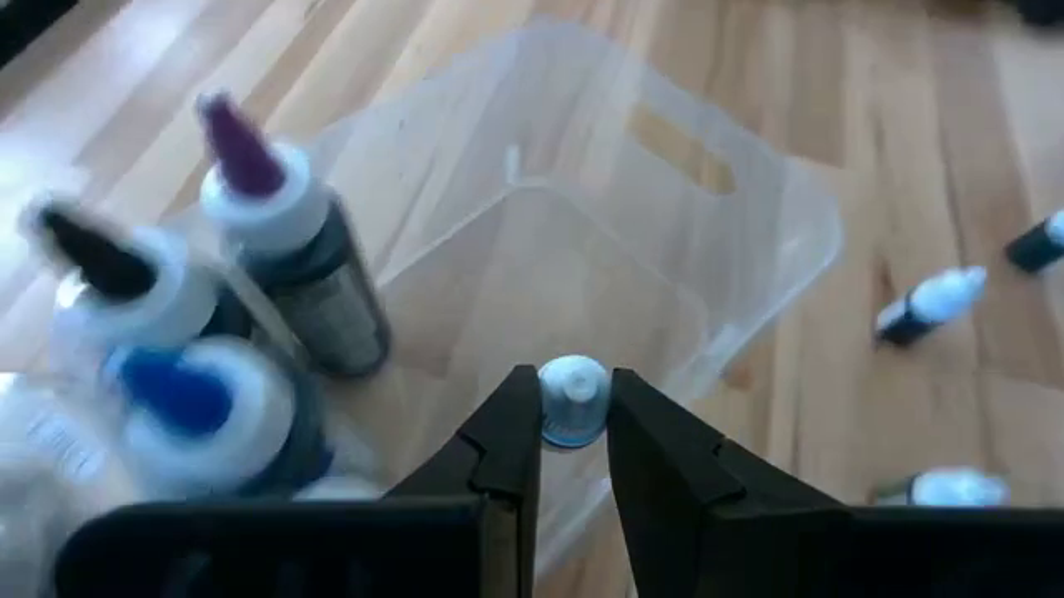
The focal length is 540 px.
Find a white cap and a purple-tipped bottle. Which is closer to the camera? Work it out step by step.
White cap: at (948, 293), depth ≈ 21.5 cm
Purple-tipped bottle: at (275, 210), depth ≈ 13.9 cm
Comparison: 13.9 < 21.5
Closer: purple-tipped bottle
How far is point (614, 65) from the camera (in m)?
0.324
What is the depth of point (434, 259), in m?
0.251
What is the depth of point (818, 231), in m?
0.274
